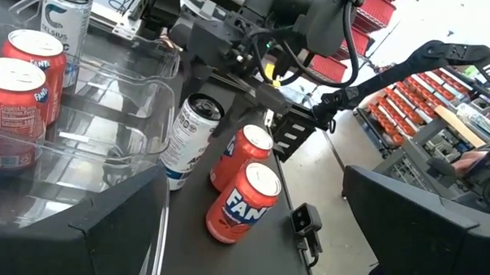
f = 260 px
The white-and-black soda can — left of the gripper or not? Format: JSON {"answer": true}
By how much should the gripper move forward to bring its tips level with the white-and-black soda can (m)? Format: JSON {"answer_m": 0.232}
